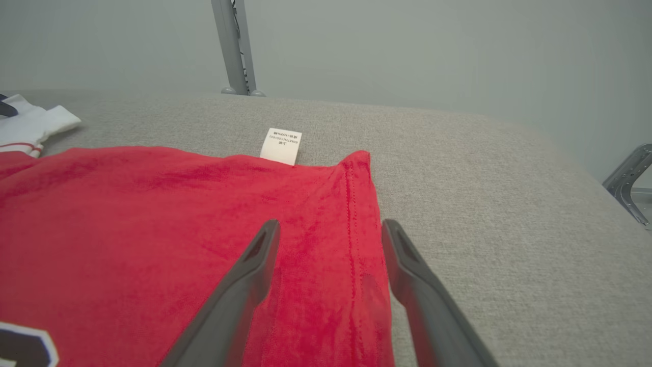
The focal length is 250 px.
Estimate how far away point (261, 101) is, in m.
0.285
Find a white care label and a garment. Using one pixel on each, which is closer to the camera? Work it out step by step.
White care label: pixel (279, 151), depth ≈ 18.1 cm
Garment: pixel (132, 222), depth ≈ 13.7 cm
Comparison: 13.7 < 18.1
Answer: garment
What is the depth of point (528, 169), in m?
0.223
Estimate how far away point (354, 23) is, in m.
0.478
